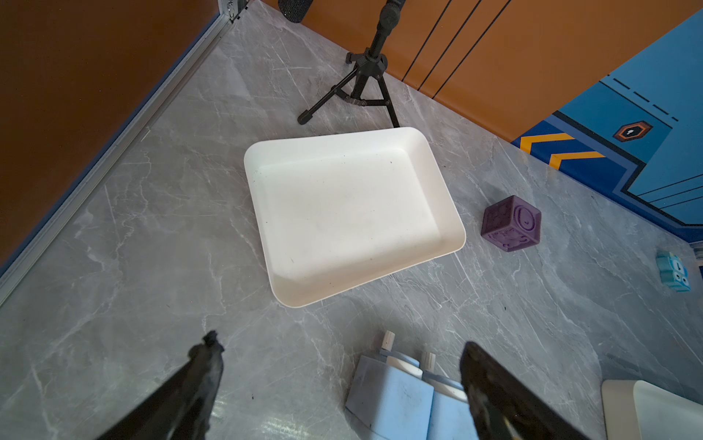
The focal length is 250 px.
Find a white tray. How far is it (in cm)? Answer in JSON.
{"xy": [357, 214], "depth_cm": 35.1}
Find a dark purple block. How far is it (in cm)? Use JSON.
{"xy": [511, 217], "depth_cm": 36.9}
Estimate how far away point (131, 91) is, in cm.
33.7
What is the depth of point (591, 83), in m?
0.419
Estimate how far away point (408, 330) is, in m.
0.320
